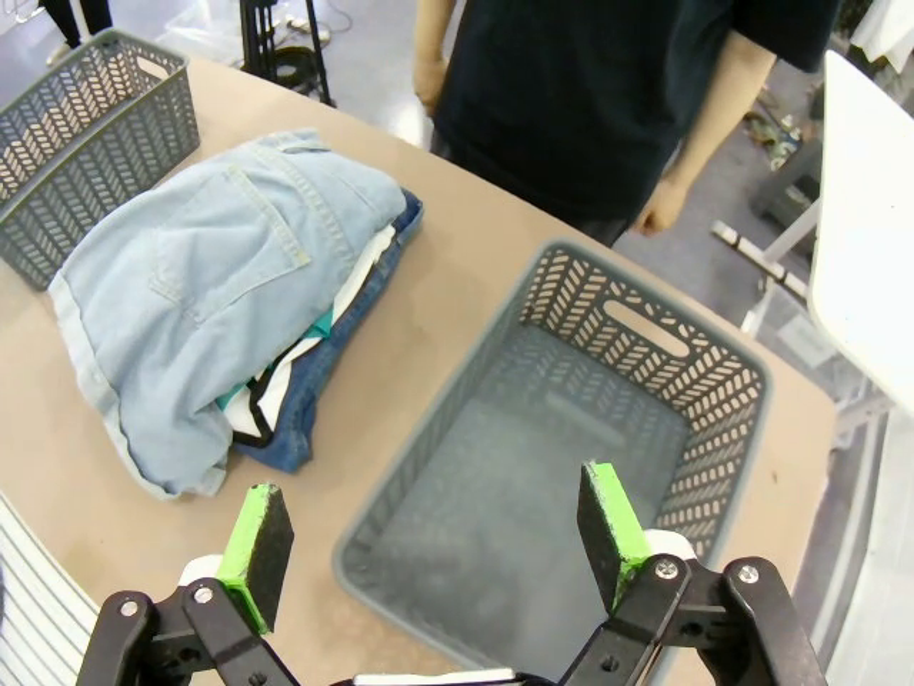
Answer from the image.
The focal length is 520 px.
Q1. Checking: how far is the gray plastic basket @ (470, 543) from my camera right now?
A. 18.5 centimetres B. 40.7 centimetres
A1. B.

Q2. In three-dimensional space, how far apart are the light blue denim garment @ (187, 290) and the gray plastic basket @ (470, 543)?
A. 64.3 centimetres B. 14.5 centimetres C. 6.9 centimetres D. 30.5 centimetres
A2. D.

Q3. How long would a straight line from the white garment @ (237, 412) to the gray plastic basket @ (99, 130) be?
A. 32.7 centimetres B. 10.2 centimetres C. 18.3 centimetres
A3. A.

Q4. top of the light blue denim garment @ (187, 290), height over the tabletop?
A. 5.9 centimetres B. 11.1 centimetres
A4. B.

